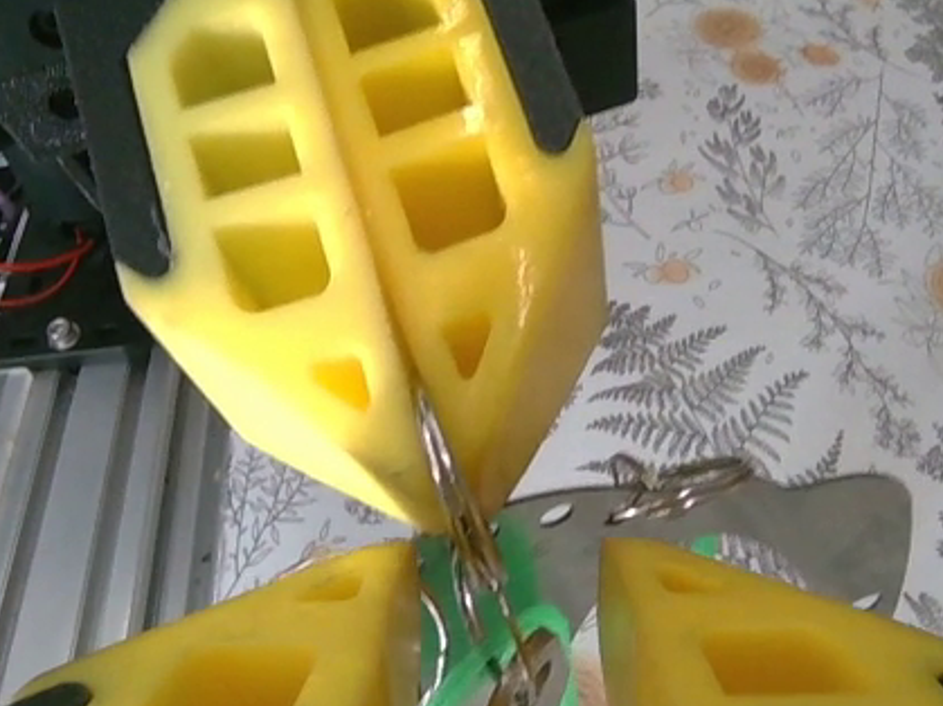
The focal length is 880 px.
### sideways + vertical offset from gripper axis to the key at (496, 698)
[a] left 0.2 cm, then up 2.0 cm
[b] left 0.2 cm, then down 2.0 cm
[b]

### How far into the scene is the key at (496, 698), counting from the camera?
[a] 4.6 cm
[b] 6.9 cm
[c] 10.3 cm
[c]

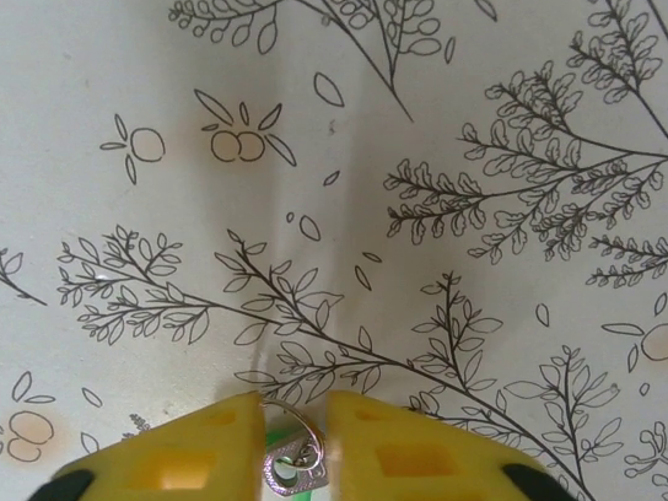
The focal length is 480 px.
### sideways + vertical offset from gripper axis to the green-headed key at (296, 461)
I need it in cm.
Right 0.0 cm, then down 1.6 cm.

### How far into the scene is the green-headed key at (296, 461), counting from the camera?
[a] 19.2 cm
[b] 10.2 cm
[b]

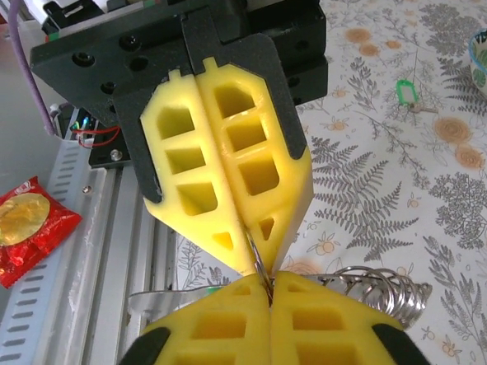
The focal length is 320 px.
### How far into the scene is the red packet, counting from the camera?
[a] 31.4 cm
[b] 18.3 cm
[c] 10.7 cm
[a]

